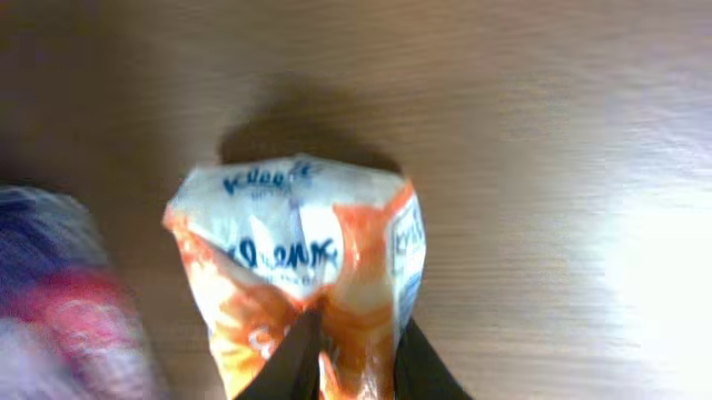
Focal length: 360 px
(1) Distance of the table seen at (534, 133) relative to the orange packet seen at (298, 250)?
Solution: 55 millimeters
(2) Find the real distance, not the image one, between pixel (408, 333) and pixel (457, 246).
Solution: 25 millimeters
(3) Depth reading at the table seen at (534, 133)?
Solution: 75 millimeters
